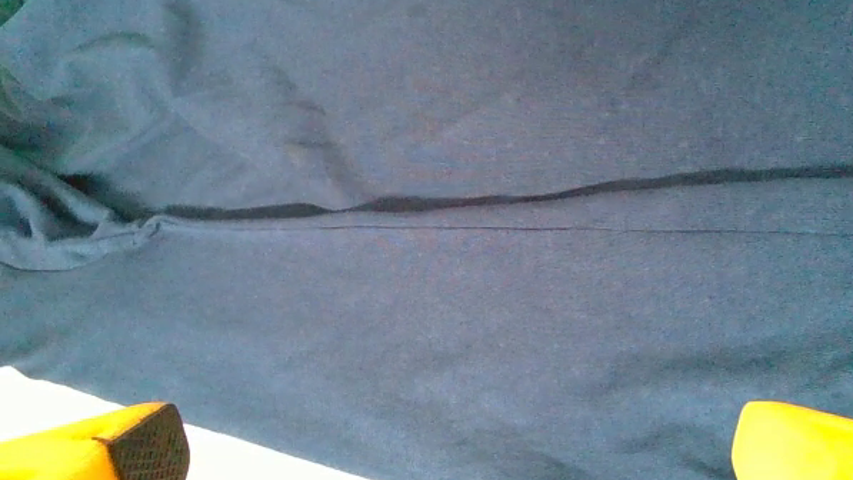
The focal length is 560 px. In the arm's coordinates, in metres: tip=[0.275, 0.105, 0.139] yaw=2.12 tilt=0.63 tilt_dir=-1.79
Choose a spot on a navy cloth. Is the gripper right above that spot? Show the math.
Navy cloth: pixel (459, 183)
Where the gripper would land: (619, 305)
Offset right in the image: about -0.065 m
Offset up in the image: about 0.047 m
Image right, in the arm's axes = (cos(yaw), sin(yaw)) = (cos(2.12), sin(2.12)) = (-0.522, 0.853)
Image up, in the arm's axes = (-sin(yaw), cos(yaw)) = (-0.853, -0.522)
Move = offset right * image right + offset up * image up = -0.065 * (-0.522, 0.853) + 0.047 * (-0.853, -0.522) = (-0.006, -0.080) m
New position = tip + move = (0.275, 0.105) + (-0.006, -0.080) = (0.269, 0.025) m
Distance to move = sqrt((-0.006)^2 + (-0.080)^2) = 0.080 m
Lined up (within 0.02 m)? 0.080 >= 0.02, so no
